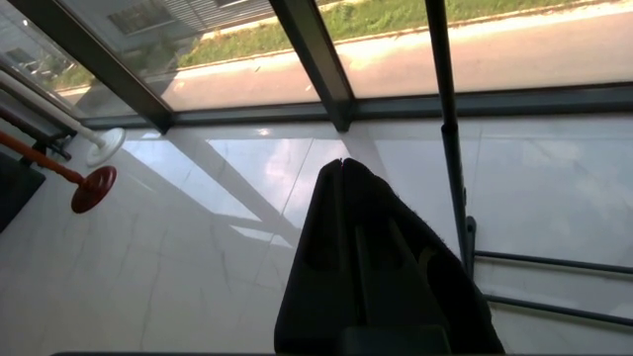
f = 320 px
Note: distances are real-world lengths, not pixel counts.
(1) Work out how far the spot at pixel (x=610, y=206) is from the spot at pixel (x=473, y=91). Tell me briefly.
Solution: Best guess: 0.55 m.
(2) camera to the spot at pixel (x=182, y=275) distance pls
Answer in a sentence.
Solution: That's 1.27 m.
(3) Which of the spot at pixel (x=610, y=206) or the spot at pixel (x=527, y=127) is the shorter distance from the camera? Answer in a sentence.
Solution: That's the spot at pixel (x=610, y=206).
(4) Between the spot at pixel (x=204, y=110) and the spot at pixel (x=182, y=275), what's the distance? Tell me briefly.
Solution: Around 0.87 m.
